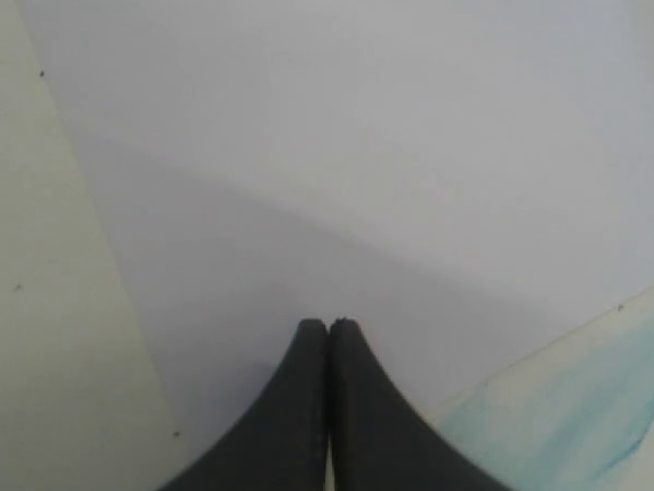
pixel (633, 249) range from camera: 17 centimetres.
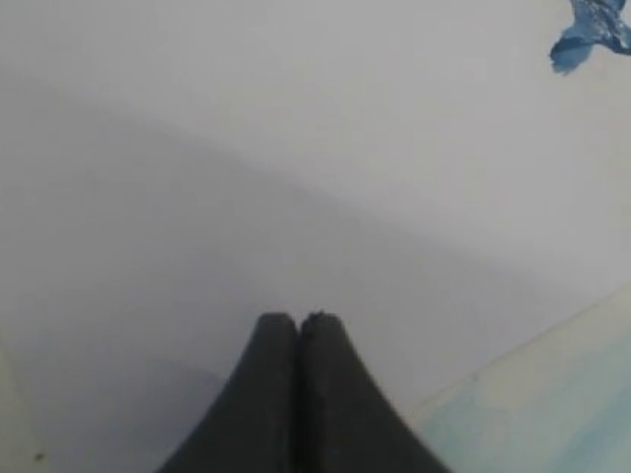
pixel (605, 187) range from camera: 17 centimetres.
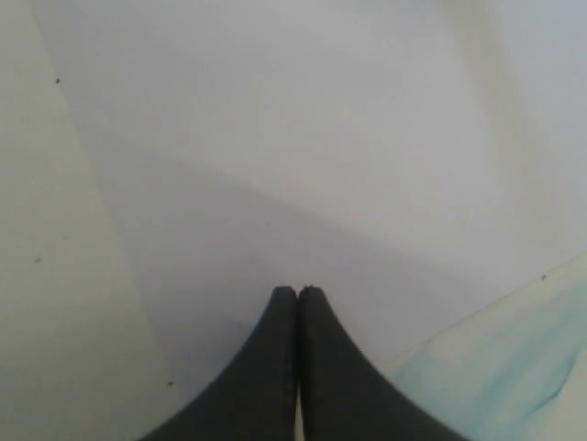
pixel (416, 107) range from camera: 17 centimetres.
